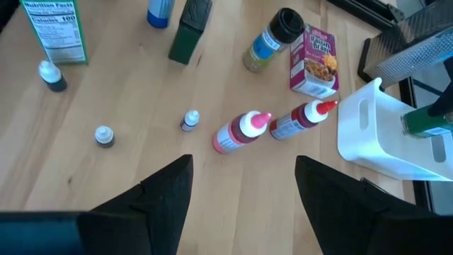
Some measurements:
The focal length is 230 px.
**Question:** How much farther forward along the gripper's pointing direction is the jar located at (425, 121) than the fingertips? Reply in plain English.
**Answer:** To be level with the jar located at (425, 121), the gripper must still advance 28.0 cm.

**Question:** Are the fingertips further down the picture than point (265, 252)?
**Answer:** No.

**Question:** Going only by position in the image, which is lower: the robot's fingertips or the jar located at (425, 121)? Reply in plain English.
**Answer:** The robot's fingertips are lower in the image.

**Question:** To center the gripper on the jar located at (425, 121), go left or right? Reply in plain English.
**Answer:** To grasp the jar located at (425, 121), the jaws have to slide right.

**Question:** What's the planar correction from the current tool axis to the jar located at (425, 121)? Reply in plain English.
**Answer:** To center the jar located at (425, 121) on the tool axis, the gripper moves 33.6 cm right and 7.6 cm down.

